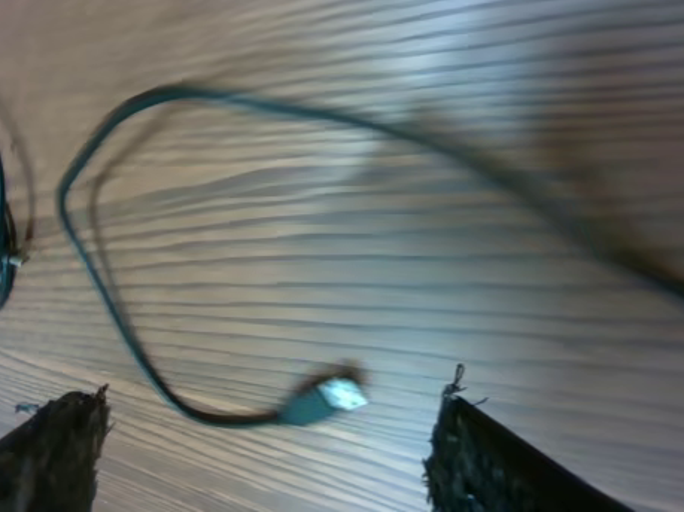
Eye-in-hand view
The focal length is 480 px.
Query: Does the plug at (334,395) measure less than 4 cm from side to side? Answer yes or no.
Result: yes
